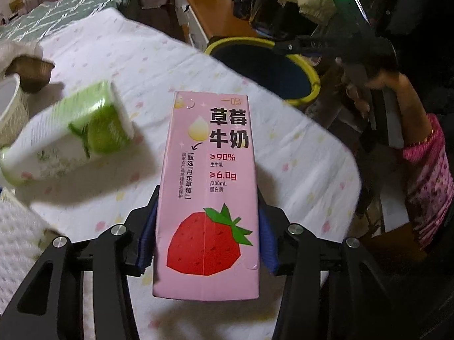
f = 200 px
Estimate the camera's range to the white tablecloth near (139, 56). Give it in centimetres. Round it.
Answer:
27 centimetres.
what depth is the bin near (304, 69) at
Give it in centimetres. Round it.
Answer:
39 centimetres.
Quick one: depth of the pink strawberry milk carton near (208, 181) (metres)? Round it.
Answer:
0.10 metres.
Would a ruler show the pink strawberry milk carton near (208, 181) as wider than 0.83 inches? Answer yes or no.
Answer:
Yes.
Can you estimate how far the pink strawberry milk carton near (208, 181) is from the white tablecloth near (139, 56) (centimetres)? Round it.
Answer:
25 centimetres.
